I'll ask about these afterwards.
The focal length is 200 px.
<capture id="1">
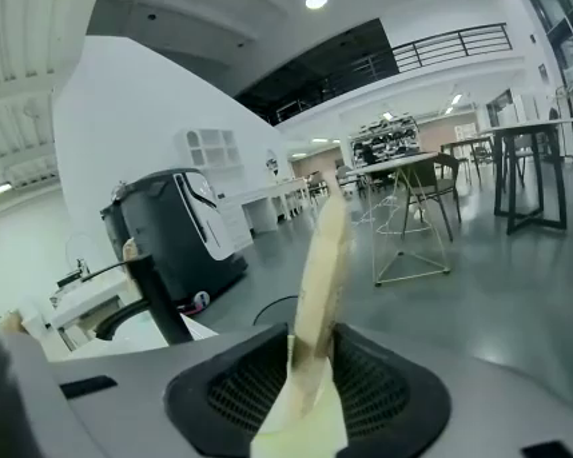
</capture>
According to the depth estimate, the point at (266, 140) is 433cm from the camera.
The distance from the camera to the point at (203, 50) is 524cm.
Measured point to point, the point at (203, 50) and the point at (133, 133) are 569cm apart.
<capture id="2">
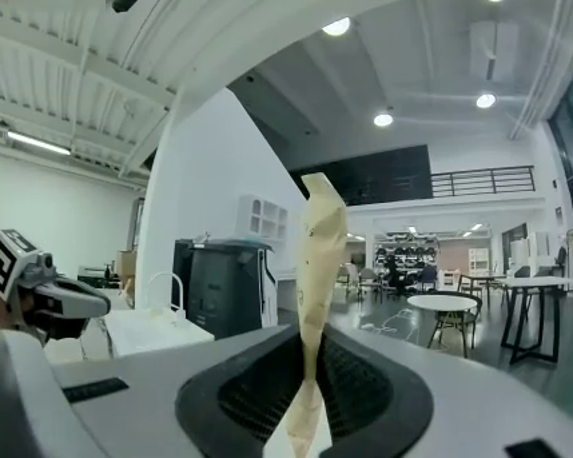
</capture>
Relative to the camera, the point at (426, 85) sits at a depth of 435cm.
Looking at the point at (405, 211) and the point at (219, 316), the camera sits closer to the point at (219, 316).
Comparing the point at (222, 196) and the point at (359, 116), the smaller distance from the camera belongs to the point at (222, 196).
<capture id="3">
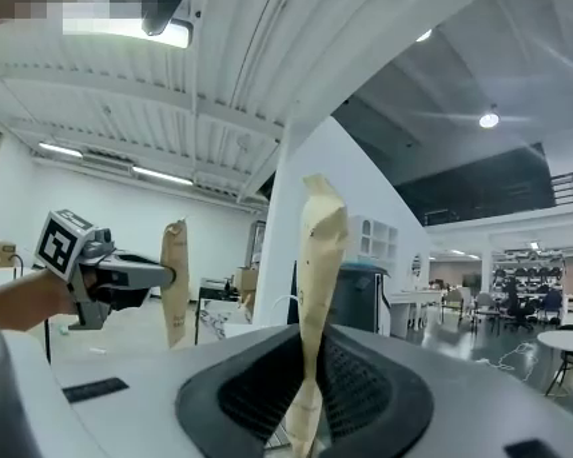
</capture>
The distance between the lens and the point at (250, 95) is 189cm.
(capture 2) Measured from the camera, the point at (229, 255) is 150cm away.
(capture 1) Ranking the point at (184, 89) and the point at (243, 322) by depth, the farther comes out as the point at (184, 89).
